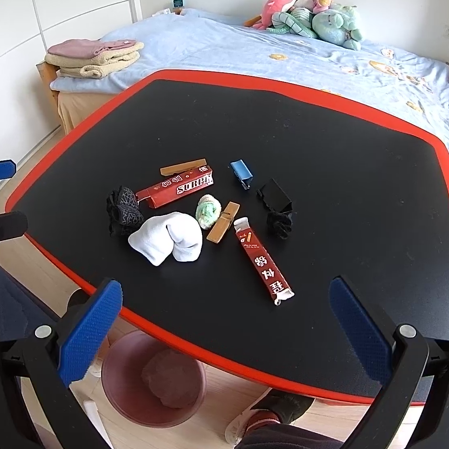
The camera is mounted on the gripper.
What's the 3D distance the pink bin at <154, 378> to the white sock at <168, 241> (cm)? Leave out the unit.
50.9
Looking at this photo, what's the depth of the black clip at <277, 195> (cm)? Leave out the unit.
26.8
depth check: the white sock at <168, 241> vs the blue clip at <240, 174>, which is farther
blue clip
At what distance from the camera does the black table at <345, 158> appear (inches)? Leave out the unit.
12.7
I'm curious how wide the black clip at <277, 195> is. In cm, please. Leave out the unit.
2.9
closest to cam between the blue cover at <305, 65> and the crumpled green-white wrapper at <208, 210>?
crumpled green-white wrapper
